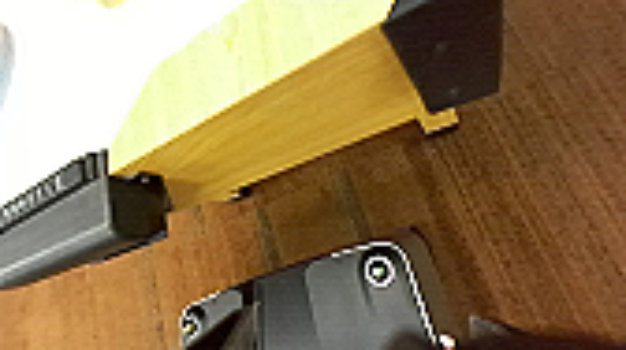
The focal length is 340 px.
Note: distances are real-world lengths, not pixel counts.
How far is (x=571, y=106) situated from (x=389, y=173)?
0.438 meters

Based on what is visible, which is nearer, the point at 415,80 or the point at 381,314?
the point at 415,80

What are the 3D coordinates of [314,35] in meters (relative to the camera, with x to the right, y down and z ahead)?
(0.002, -0.074, 0.179)

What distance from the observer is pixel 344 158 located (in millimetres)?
1010

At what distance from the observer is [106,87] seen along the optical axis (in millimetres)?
273

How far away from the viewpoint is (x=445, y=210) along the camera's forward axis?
0.855m

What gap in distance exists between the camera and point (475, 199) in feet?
2.708

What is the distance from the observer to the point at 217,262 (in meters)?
1.214

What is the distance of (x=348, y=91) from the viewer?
217 millimetres

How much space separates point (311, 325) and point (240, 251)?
0.509 metres

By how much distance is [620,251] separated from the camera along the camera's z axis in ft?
2.257

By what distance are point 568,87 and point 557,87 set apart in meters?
0.021

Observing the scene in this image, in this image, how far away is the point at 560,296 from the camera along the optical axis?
0.726 metres

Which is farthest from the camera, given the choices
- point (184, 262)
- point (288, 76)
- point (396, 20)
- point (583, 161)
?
point (184, 262)

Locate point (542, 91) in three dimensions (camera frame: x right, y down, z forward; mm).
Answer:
(537, -196, 785)

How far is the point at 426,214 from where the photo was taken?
876 millimetres

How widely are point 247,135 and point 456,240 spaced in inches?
29.18

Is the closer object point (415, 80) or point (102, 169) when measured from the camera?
point (415, 80)

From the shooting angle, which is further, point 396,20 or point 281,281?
point 281,281

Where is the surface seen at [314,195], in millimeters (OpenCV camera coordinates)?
(9, 65, 1045)

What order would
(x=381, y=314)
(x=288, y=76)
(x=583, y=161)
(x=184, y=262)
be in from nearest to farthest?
(x=288, y=76) → (x=381, y=314) → (x=583, y=161) → (x=184, y=262)

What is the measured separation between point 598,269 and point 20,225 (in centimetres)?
95.1

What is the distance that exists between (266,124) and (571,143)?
79.7 cm
